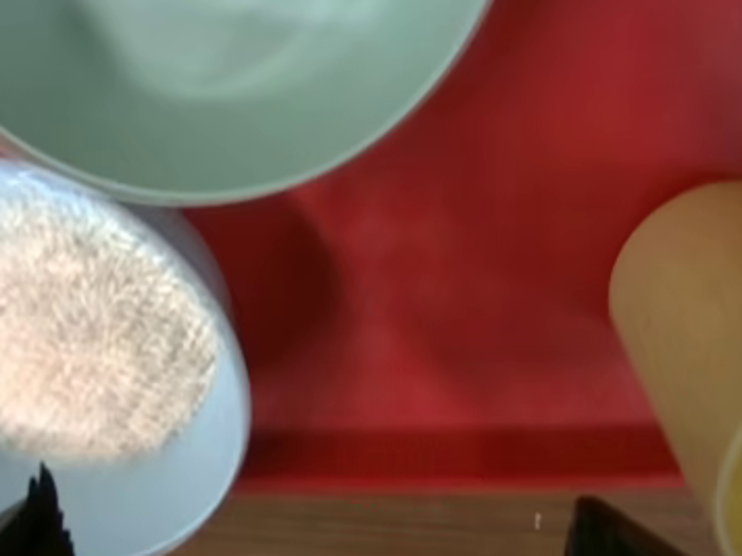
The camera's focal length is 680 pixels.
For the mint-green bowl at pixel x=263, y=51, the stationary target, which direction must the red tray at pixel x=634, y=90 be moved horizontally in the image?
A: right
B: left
B
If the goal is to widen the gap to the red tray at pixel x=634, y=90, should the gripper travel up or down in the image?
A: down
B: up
A
